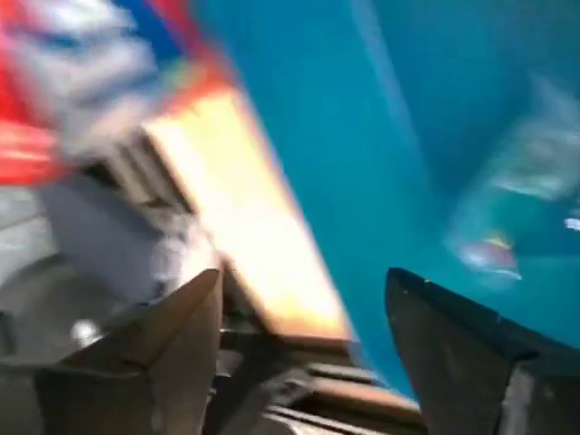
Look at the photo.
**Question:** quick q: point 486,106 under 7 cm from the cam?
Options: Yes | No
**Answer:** No

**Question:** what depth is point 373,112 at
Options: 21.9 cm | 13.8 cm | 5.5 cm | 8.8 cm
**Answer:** 13.8 cm

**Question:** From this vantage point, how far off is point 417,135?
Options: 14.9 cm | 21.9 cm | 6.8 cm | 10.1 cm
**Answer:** 14.9 cm

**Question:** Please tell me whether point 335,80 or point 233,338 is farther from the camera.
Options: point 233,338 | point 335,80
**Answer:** point 233,338

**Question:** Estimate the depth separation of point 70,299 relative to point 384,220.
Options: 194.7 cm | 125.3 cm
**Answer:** 125.3 cm

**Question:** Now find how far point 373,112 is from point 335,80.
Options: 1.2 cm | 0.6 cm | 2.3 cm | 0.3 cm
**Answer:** 2.3 cm

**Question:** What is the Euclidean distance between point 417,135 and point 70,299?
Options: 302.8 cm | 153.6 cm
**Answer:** 153.6 cm

